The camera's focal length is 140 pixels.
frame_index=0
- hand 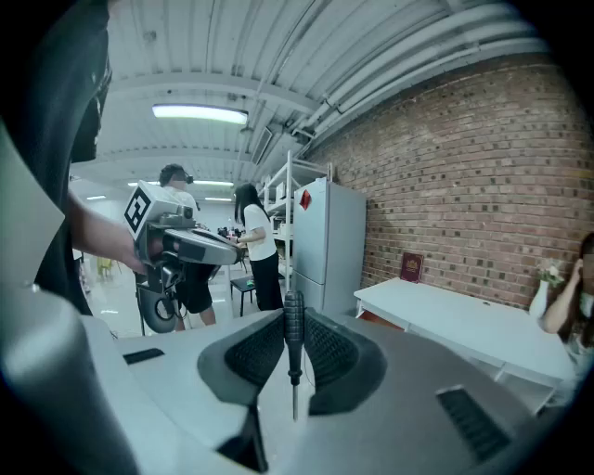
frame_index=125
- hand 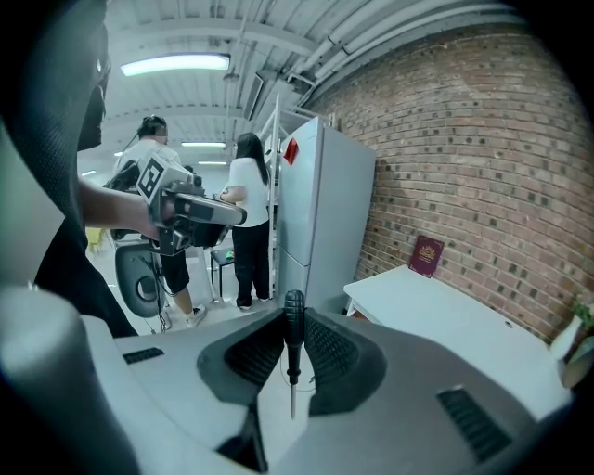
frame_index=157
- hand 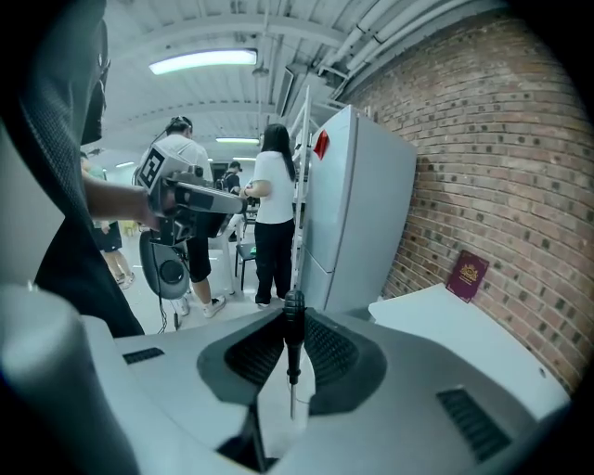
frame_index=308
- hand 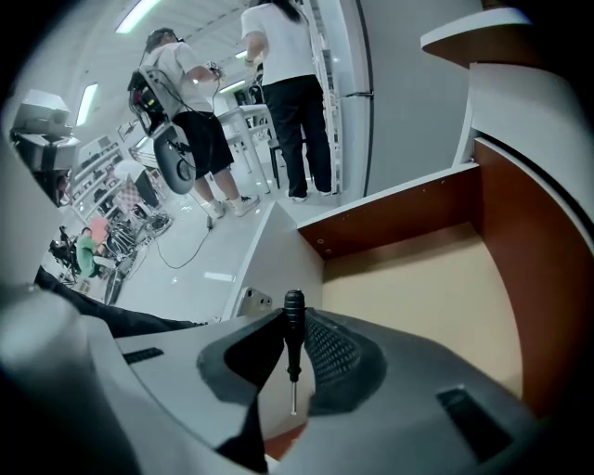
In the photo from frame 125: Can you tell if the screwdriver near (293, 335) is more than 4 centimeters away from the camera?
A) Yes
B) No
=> A) Yes
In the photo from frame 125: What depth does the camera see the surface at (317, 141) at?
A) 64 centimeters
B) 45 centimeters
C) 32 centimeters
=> A) 64 centimeters
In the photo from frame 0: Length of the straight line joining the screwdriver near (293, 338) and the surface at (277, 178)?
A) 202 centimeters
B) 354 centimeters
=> A) 202 centimeters
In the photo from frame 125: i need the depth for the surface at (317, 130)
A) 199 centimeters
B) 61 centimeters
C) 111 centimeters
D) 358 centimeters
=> B) 61 centimeters
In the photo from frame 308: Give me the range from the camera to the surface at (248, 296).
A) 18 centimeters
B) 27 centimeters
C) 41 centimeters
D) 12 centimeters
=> D) 12 centimeters
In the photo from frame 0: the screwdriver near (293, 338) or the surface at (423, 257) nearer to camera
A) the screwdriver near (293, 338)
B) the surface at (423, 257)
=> A) the screwdriver near (293, 338)
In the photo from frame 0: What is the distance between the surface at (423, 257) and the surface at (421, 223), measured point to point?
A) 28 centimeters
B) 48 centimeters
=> A) 28 centimeters
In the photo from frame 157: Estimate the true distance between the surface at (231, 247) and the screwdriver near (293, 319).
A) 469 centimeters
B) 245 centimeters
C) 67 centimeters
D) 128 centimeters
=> B) 245 centimeters
